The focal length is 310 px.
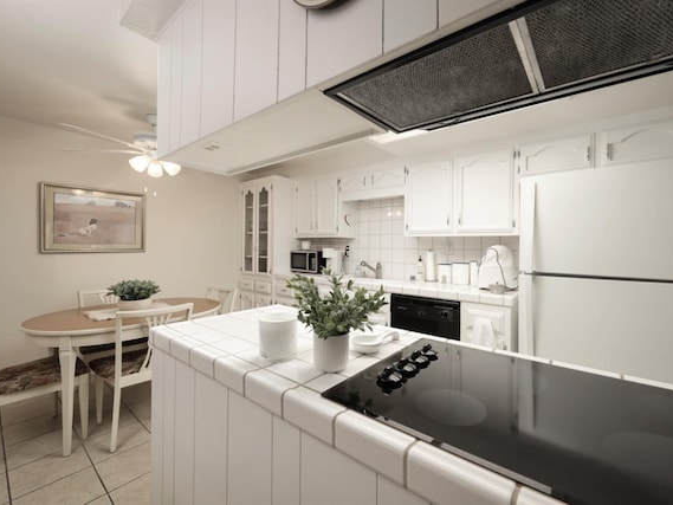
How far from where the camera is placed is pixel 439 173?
2588mm

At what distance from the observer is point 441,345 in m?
1.10

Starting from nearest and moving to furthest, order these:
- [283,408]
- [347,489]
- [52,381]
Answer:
[347,489]
[283,408]
[52,381]

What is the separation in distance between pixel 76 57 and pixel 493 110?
89.8 inches

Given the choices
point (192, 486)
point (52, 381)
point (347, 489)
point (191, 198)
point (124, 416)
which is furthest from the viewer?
point (191, 198)

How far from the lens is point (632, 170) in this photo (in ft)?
4.79

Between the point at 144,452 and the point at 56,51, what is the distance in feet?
7.83

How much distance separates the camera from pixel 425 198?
2.68m

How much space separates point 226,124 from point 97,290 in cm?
285

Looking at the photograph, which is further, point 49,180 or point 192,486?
point 49,180

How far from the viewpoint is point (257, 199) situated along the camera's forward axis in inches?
156

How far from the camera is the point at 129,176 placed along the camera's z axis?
3.28m

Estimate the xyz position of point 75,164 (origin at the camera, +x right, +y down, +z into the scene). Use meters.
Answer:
(-2.45, -0.82, 2.96)

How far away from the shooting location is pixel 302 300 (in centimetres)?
86

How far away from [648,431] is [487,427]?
0.30 meters

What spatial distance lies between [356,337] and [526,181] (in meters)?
1.42

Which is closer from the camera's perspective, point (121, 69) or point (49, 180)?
point (121, 69)

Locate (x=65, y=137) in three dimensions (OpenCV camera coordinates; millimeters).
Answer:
(-2493, -1059, 2913)

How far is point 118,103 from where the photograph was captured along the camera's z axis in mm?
2391

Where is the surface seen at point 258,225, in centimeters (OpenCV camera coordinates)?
(-98, -35, 392)

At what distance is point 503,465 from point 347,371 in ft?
1.47

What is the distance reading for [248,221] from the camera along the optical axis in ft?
13.5

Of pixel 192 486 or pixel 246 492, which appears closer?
pixel 246 492
